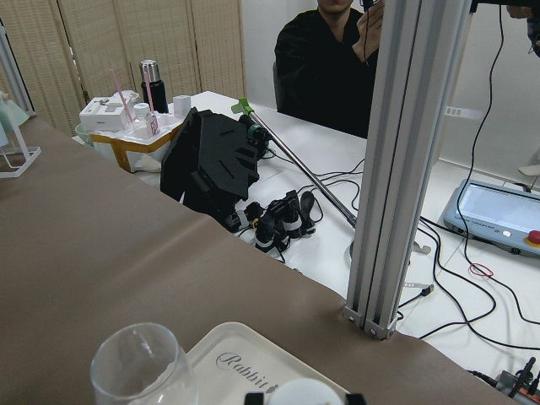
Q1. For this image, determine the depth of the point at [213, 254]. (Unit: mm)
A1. It's 665 mm away.

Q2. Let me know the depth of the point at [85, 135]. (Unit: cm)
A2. The point at [85, 135] sits about 112.1 cm away.

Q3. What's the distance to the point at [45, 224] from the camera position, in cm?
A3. Maybe 75.0 cm.

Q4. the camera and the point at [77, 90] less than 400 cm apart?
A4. Yep.

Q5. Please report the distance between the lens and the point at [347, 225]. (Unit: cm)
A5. Estimated at 88.9 cm.

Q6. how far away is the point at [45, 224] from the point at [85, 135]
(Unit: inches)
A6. Roughly 17.7 in.

